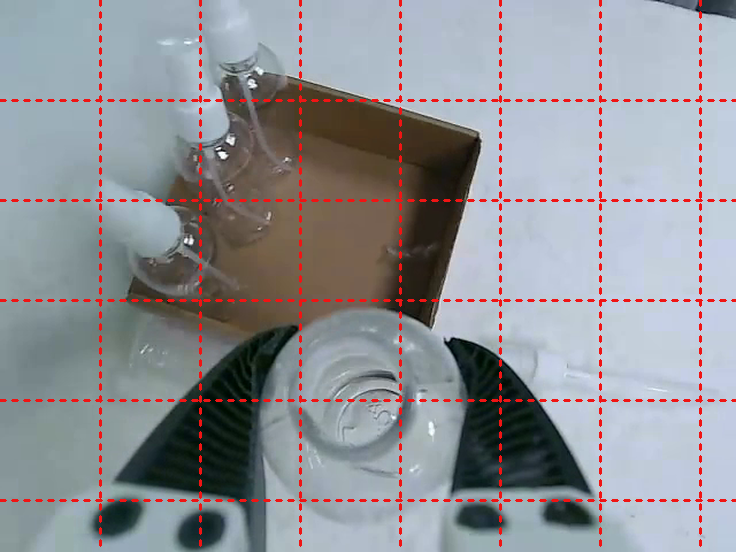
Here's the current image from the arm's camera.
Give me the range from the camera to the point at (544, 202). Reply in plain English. Looks like 34.2 cm.
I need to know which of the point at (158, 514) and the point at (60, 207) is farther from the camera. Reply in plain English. The point at (60, 207), I'd say.
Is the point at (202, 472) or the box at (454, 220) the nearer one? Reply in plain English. Closer: the point at (202, 472)
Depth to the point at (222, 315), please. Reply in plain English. The camera is 30.6 cm from the point at (222, 315).
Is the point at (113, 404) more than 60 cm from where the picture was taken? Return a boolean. false
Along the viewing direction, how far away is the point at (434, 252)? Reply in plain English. The camera is 32.4 cm from the point at (434, 252).
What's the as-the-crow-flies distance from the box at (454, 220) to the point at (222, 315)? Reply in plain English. roughly 14.8 cm
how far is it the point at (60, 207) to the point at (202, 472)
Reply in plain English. Straight line: 31.5 cm.
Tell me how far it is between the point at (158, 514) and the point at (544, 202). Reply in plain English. It's about 31.4 cm.
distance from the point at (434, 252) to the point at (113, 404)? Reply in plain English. Just about 20.9 cm.
